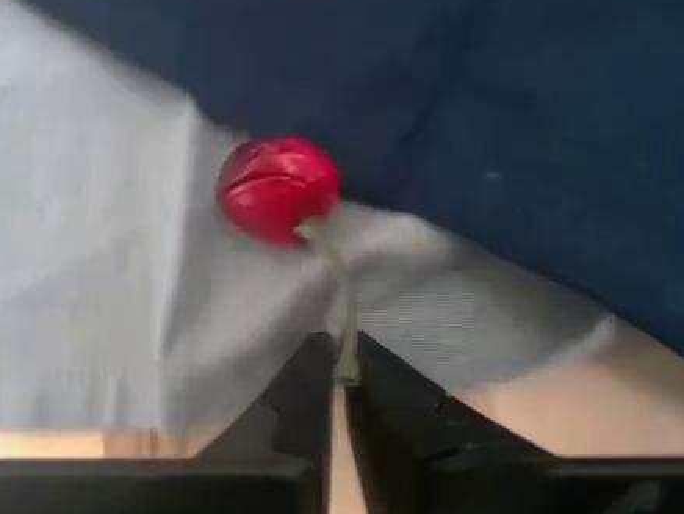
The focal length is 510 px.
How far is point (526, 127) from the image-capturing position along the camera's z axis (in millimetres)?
106

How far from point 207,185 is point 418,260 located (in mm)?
48

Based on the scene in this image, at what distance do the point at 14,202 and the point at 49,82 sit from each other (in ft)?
0.097

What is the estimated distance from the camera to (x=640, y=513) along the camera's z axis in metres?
0.038

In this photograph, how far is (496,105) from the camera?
107 mm

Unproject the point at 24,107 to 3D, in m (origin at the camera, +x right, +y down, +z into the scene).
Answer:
(-0.075, -0.035, 0.112)

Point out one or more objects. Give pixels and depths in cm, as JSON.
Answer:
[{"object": "red cherry", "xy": [277, 187], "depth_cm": 9.3}]

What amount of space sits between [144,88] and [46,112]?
0.025m

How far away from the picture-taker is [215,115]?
109 mm

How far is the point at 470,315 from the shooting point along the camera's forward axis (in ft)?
0.337

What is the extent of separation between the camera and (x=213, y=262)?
0.105 metres

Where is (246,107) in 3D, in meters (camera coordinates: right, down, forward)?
(-0.021, -0.032, 0.109)

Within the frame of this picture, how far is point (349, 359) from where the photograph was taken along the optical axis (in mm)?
93

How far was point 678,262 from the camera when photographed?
3.90 inches

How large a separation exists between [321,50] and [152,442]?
0.299ft

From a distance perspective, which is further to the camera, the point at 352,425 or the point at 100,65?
the point at 100,65
